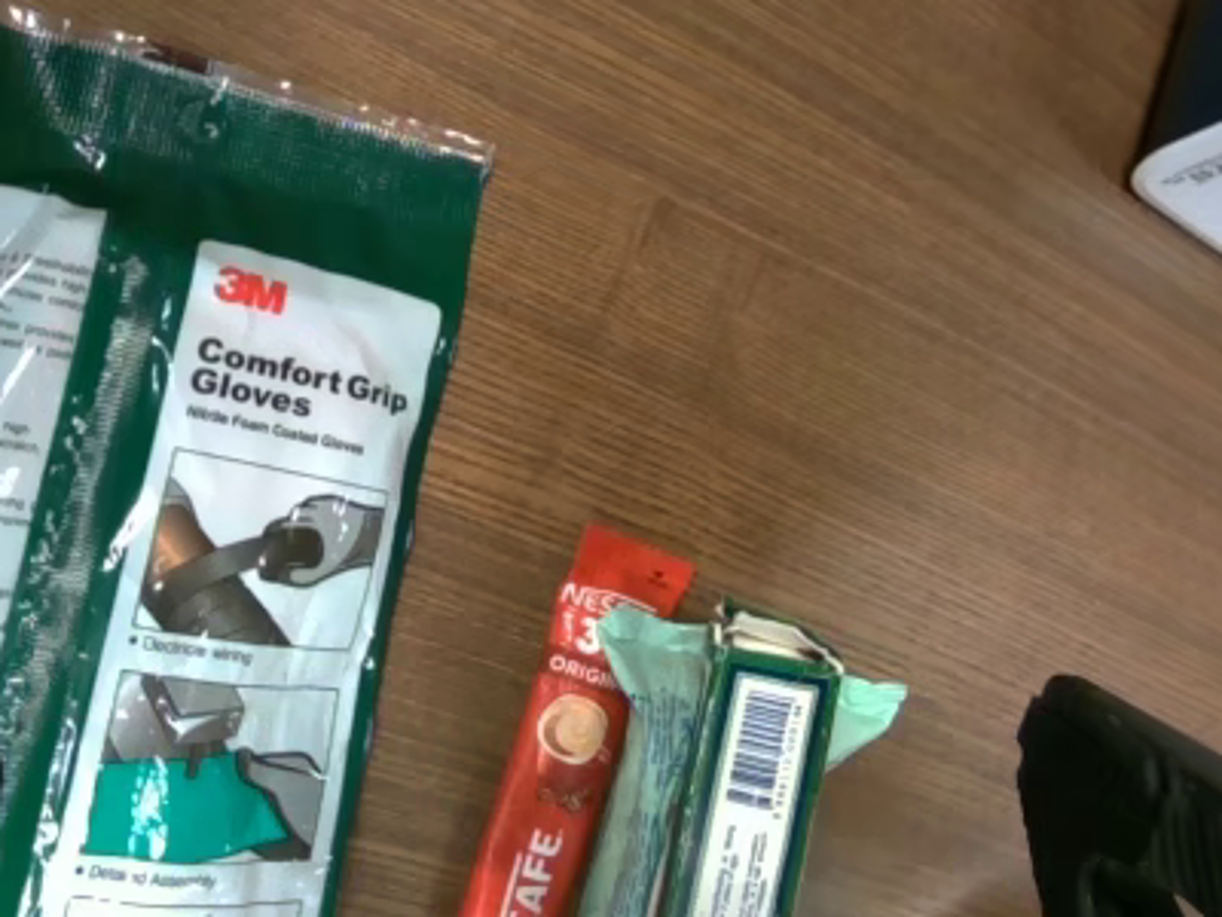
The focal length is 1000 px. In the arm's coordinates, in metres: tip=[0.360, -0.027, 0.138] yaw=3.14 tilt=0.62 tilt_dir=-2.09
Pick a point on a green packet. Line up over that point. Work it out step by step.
Green packet: at (123, 325)
Going straight down, the gripper lands at: (304, 578)
Gap right in the image: about -0.040 m
Gap up in the image: about 0.056 m
Image right, in the arm's axes = (cos(yaw), sin(yaw)) = (cos(3.14), sin(3.14)) = (-1.000, 0.002)
Image up, in the arm's axes = (-sin(yaw), cos(yaw)) = (-0.002, -1.000)
Move = gap right * image right + gap up * image up = -0.040 * (-1.000, 0.002) + 0.056 * (-0.002, -1.000) = (0.040, -0.056) m
New position = tip + move = (0.360, -0.027) + (0.040, -0.056) = (0.400, -0.083) m
Distance to move = sqrt(0.040^2 + (-0.056)^2) = 0.069 m
Lined up before moving (within 0.02 m)? 0.069 >= 0.02, so no
